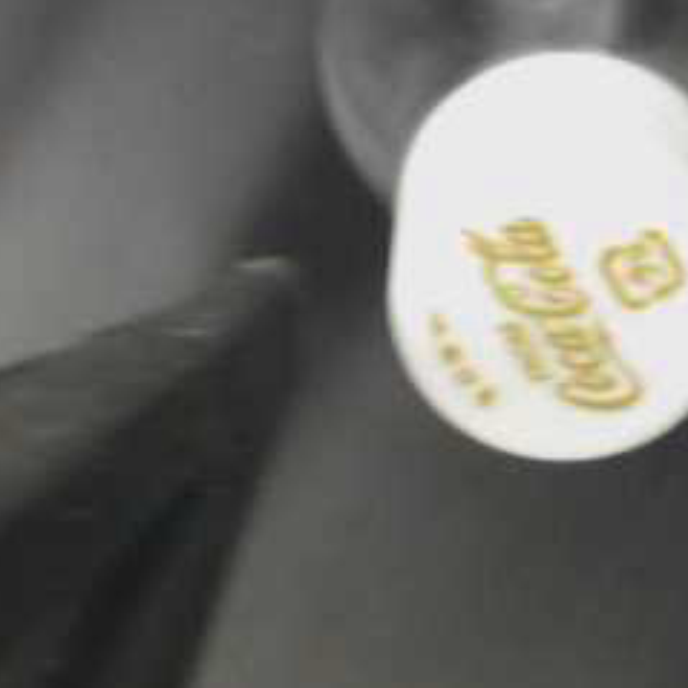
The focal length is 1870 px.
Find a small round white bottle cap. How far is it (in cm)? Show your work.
Pixel: (565, 263)
Endpoints: (564, 53), (564, 459)
Span in pixels = 459 - 53 = 406 px
True span: about 3.8 cm
Distance from the camera = focal length * true span / span in pixels = 1870 * 3.8 / 406 = 17.5 cm
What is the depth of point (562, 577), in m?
0.399
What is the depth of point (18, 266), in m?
0.376
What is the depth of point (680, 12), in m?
0.217
